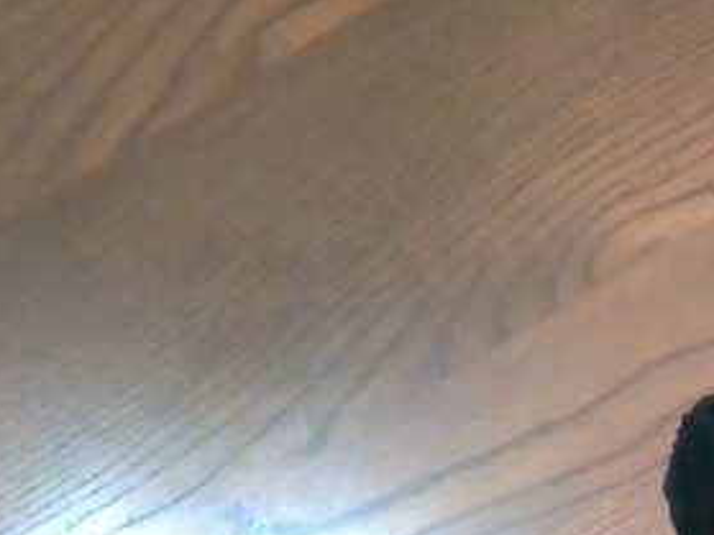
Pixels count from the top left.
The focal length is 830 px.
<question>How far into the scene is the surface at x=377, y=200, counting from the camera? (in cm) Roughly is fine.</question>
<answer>The depth is 42 cm.</answer>
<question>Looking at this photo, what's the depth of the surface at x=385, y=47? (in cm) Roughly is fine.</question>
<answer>42 cm or so.</answer>
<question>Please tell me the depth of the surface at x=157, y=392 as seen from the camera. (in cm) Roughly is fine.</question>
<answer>It's 41 cm away.</answer>
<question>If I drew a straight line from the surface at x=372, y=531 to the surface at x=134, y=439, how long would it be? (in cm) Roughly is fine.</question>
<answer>It comes to 13 cm.</answer>
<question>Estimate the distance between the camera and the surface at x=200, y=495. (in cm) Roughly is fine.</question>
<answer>Somewhere near 42 cm.</answer>
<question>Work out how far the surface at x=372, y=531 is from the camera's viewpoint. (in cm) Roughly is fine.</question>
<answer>The camera is 44 cm from the surface at x=372, y=531.</answer>
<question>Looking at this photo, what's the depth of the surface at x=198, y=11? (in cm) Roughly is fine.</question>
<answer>40 cm or so.</answer>
